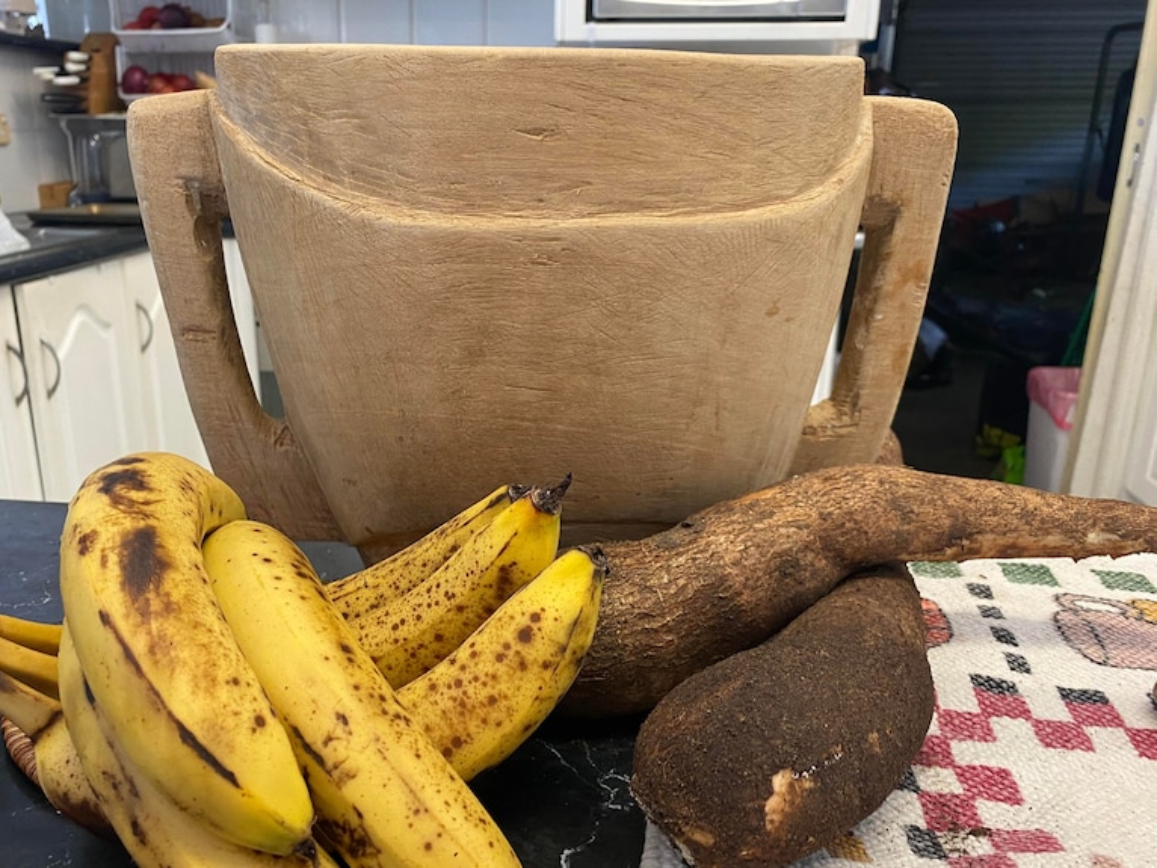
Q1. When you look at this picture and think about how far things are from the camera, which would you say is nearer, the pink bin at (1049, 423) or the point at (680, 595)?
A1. The point at (680, 595)

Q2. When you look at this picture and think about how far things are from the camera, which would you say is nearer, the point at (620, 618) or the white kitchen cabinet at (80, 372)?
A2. The point at (620, 618)

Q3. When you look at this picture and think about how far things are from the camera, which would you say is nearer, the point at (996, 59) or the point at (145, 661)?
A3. The point at (145, 661)

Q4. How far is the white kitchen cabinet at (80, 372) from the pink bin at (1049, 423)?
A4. Approx. 213 cm

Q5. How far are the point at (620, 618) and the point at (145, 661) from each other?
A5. Approx. 41 cm

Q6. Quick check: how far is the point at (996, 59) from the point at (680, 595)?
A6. Approx. 212 cm

